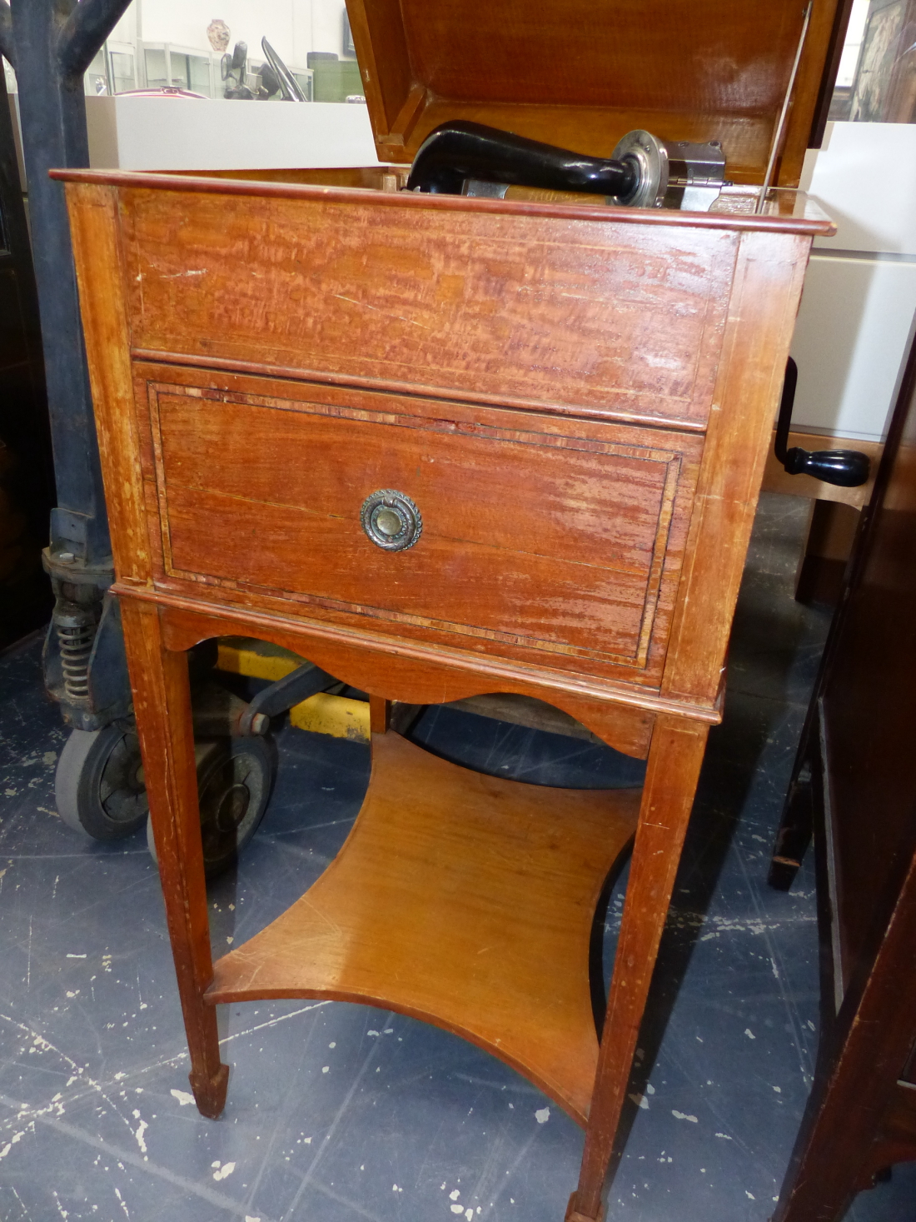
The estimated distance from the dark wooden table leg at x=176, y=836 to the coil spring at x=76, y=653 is 391 millimeters.
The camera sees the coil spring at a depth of 1257 millimeters.
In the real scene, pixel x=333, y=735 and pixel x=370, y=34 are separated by 916 millimeters, point to point.
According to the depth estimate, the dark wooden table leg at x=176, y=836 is 941 millimeters from the camera.
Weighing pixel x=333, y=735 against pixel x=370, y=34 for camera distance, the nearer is pixel x=370, y=34.
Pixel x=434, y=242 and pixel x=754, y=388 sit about 202 millimeters from each other.
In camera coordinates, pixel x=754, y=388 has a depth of 648 millimeters.
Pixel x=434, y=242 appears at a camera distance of 671 millimeters.
